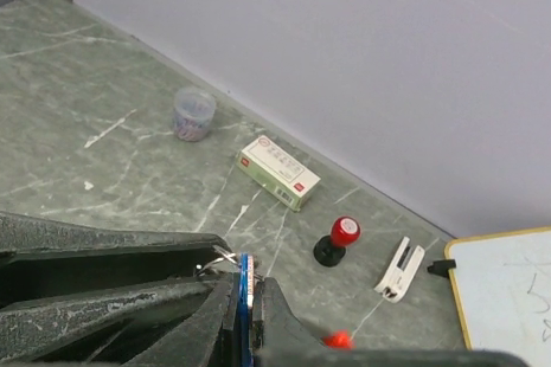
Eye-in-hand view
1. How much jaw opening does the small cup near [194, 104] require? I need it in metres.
approx. 0.053 metres
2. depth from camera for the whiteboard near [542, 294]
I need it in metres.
approx. 0.619 metres
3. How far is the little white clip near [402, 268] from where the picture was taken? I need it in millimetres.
approx. 648 millimetres
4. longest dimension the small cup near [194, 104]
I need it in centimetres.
approx. 7.6 centimetres
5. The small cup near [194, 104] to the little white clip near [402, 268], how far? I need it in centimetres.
approx. 37.1 centimetres
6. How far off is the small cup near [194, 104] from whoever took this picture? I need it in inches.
approx. 26.0 inches
